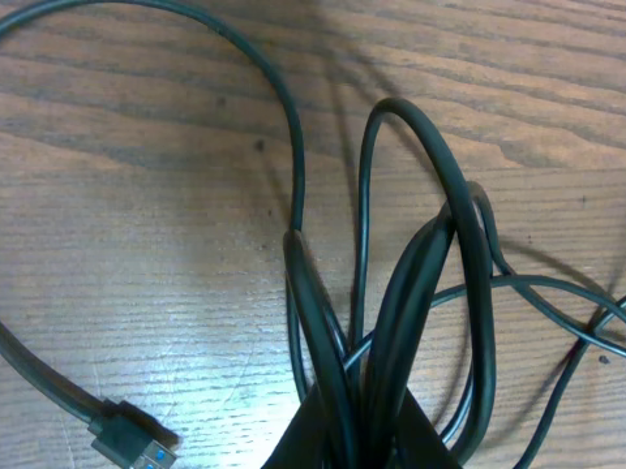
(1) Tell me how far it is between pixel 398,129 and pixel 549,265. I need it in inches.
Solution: 4.2 in.
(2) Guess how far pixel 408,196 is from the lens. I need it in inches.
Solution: 7.8 in.
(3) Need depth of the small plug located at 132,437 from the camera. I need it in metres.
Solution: 0.173 m.
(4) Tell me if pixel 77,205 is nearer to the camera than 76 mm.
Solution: No.
